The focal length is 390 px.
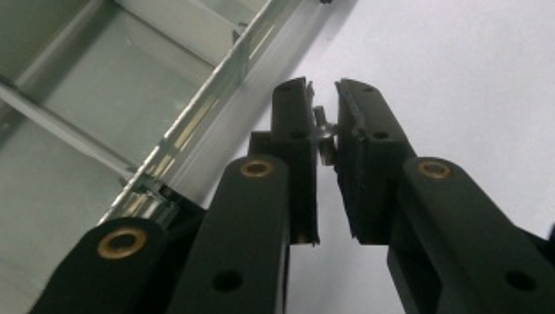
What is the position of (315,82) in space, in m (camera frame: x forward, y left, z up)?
(0.149, -0.015, 0.030)

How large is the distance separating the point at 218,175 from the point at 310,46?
0.062 m

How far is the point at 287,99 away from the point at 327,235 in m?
0.061

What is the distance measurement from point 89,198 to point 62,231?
0.52 inches

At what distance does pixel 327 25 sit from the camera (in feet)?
0.505

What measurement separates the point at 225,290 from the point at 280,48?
4.43 inches

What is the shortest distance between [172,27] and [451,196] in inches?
4.22

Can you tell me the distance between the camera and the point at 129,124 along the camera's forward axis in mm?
140

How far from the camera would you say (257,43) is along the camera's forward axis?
115 mm

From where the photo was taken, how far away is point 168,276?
66 millimetres

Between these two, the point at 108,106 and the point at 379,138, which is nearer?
the point at 379,138

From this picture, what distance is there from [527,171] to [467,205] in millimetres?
110

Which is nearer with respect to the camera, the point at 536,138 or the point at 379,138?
the point at 379,138

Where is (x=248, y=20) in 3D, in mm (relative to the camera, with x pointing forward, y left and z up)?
(151, 11, 54)

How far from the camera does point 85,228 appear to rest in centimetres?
13.3

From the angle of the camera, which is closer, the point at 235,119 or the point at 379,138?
the point at 379,138

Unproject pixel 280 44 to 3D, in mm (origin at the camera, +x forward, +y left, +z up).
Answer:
(150, -1, 44)

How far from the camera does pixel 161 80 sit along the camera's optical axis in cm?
14.4

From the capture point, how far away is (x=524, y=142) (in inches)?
6.09

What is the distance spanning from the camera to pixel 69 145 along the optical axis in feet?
0.448

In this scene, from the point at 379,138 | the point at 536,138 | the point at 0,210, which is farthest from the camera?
the point at 536,138

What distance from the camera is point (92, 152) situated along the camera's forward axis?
13.6cm

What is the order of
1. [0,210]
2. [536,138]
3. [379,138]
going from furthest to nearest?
[536,138] → [0,210] → [379,138]
